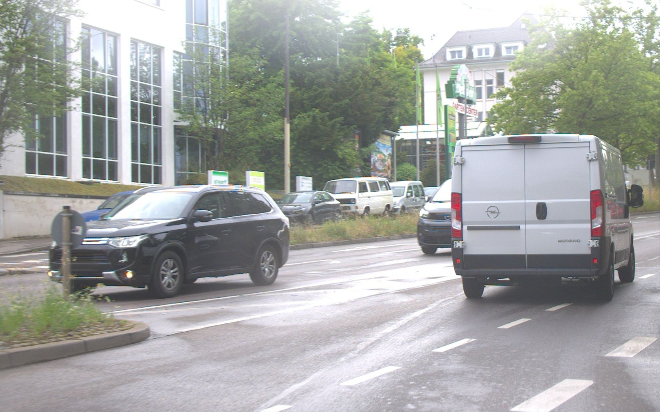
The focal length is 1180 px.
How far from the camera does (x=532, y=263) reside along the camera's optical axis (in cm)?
1487

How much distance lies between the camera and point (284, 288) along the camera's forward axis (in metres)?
18.4

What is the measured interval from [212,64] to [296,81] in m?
9.43

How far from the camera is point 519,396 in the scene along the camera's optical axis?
350 inches

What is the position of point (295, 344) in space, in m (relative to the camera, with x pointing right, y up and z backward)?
(-0.32, -1.41, -11.74)

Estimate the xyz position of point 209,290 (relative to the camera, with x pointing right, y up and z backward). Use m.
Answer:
(-1.82, -1.36, -18.12)

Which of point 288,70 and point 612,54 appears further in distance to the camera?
point 288,70

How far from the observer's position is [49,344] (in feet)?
35.5

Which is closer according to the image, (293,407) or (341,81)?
(293,407)

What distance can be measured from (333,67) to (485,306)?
46.3 metres

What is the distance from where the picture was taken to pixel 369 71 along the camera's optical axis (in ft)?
202

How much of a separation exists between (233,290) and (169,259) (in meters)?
1.74

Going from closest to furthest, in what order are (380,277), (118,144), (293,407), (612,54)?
(293,407) → (380,277) → (118,144) → (612,54)

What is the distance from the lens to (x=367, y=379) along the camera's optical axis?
966 cm

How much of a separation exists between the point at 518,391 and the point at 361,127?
50.6 meters

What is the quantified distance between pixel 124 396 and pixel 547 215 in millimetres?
7435

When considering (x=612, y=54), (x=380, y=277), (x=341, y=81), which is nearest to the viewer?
(x=380, y=277)

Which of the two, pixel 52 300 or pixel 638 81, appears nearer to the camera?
pixel 52 300

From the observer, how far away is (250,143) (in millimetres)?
60562

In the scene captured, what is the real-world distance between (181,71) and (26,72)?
13.4 m

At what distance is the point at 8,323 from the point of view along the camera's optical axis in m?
11.0

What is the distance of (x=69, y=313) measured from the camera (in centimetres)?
1178

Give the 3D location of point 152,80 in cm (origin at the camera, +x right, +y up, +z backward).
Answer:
(-739, 509, -4956)
